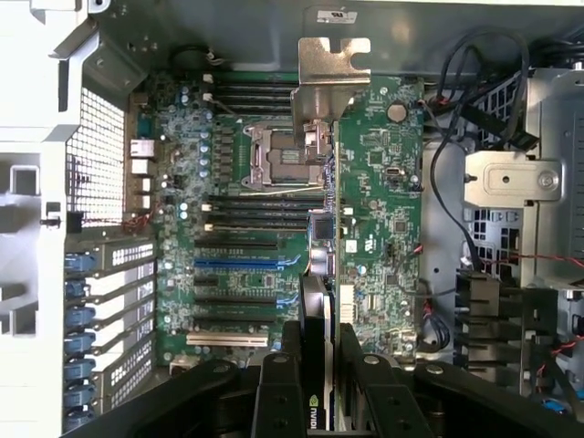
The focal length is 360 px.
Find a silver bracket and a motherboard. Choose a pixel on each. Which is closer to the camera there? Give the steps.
Silver bracket: at (505, 180), depth ≈ 31.1 cm
Motherboard: at (238, 191), depth ≈ 38.7 cm
Comparison: 31.1 < 38.7
Closer to the camera: silver bracket
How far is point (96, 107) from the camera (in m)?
0.291
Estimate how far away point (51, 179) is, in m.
0.239
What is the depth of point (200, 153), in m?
0.386
